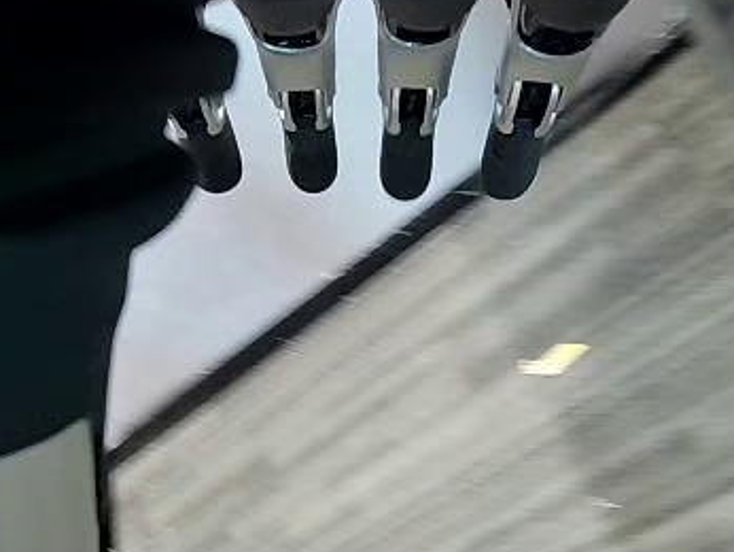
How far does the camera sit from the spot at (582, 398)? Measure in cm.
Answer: 72.1 cm or so.
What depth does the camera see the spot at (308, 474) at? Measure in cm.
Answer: Roughly 88.6 cm from the viewpoint.
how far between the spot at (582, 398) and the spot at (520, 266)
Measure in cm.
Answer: 18.3 cm or so.
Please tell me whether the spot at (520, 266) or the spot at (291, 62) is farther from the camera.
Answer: The spot at (520, 266) lies farther out.
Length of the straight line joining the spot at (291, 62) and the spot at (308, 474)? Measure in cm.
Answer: Around 80.9 cm.
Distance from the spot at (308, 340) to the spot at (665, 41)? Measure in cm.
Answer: 58.1 cm or so.
